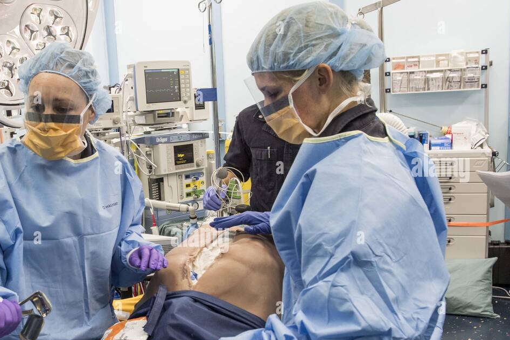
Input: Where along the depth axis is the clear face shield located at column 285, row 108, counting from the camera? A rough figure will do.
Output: About 199 cm from the camera.
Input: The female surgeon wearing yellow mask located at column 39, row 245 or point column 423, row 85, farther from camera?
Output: point column 423, row 85
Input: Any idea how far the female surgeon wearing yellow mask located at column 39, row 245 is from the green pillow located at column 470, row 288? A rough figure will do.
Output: ~285 cm
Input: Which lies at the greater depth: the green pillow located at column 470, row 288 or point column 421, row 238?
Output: The green pillow located at column 470, row 288, by depth.
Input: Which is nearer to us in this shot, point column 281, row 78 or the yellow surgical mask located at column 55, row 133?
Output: Pretty sure it's point column 281, row 78.
